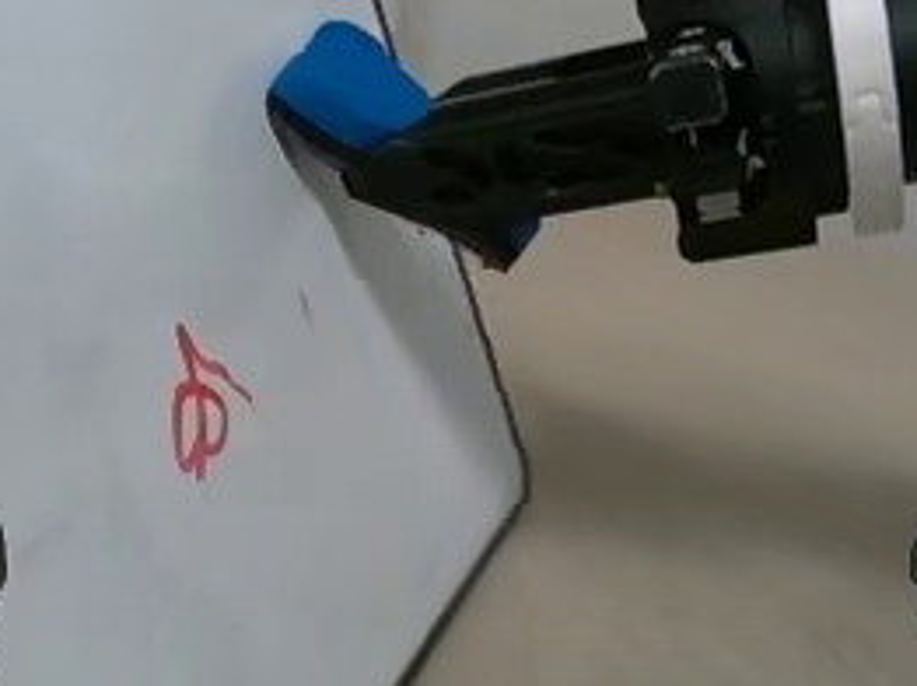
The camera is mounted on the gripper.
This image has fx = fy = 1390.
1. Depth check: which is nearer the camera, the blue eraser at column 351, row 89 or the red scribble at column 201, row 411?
The red scribble
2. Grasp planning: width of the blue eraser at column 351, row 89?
Approx. 27 mm
